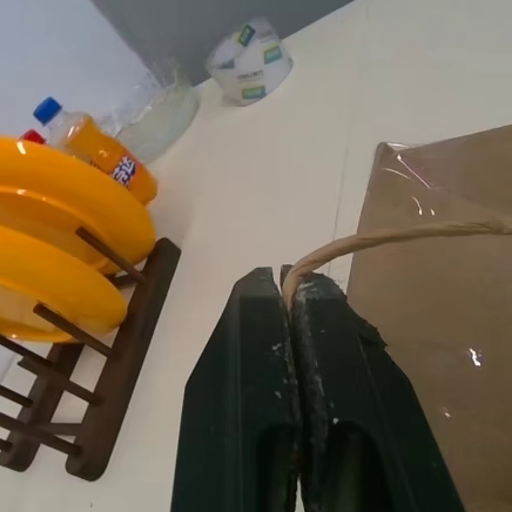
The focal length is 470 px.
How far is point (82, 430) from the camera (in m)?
0.34
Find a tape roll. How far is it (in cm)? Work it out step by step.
Pixel: (249, 62)
Edges: (220, 85), (279, 42)
Apparent span = sqrt((279 - 220)**2 + (85 - 42)**2) = 73 px
True span ~ 8.4 cm
Depth = focal length * true span / apparent span = 470 * 8.4 / 73 = 54.1 cm
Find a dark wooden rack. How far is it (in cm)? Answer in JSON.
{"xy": [82, 462], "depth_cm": 31.9}
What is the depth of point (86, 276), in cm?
31.7
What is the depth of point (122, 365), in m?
0.36
